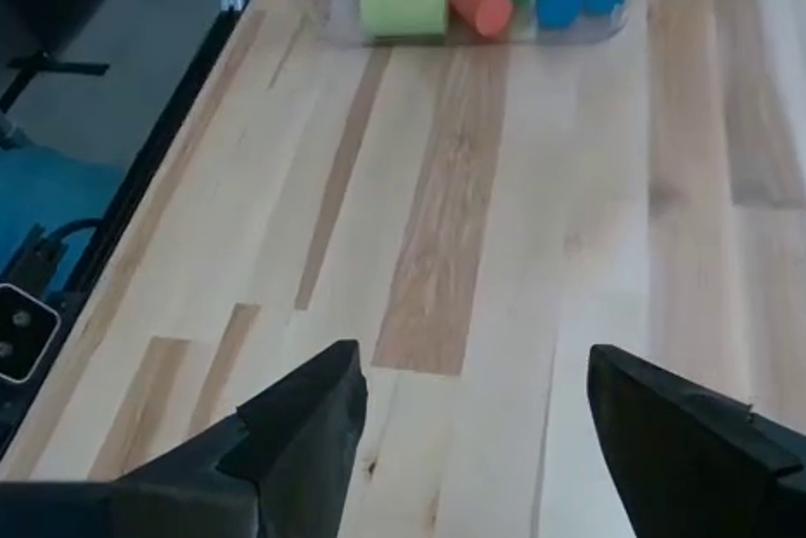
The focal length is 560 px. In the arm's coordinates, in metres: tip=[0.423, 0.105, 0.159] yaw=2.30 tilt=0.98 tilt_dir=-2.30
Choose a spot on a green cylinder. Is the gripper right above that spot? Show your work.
Green cylinder: pixel (400, 14)
Spot straight below the gripper: (515, 527)
Offset right in the picture ≈ -0.052 m
Offset up in the picture ≈ 0.325 m
Picture right, in the arm's axes = (cos(yaw), sin(yaw)) = (cos(2.30), sin(2.30)) = (-0.666, 0.746)
Picture up, in the arm's axes = (-sin(yaw), cos(yaw)) = (-0.746, -0.666)
Move = offset right × picture right + offset up × picture up = -0.052 × (-0.666, 0.746) + 0.325 × (-0.746, -0.666) = (-0.208, -0.255) m
Goal = tip + move = (0.423, 0.105) + (-0.208, -0.255) = (0.215, -0.150) m
Distance to move = √((-0.208)² + (-0.255)²) = 0.329 m
Lined up (within 0.02 m)? 0.329 ≥ 0.02, so no
